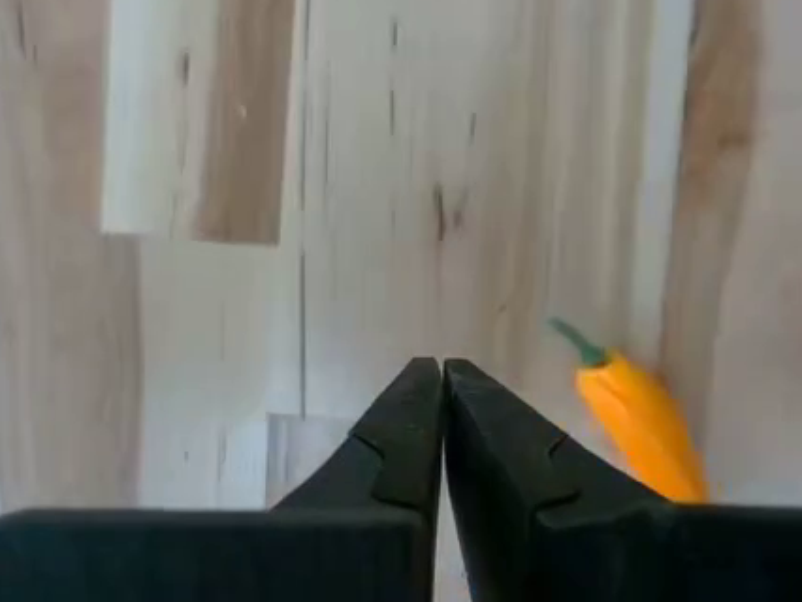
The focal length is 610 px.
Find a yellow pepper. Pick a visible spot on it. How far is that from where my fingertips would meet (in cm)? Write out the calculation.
Where the fingertips would meet: at (446, 390), depth ≈ 11.0 cm
Yellow pepper: at (631, 403), depth ≈ 13.0 cm
Forward = object depth - fingertip depth = 13.0 - 11.0 = 2.0 cm
Right of the fingertips ≈ 4.1 cm
Down from the fingertips ≈ 0.6 cm
Total distance = √(forward² + right² + down²) = √(2.0² + 4.1² + 0.6²) = 4.6 cm
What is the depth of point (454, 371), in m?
0.10
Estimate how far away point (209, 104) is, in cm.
14.1
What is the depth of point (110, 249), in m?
0.14
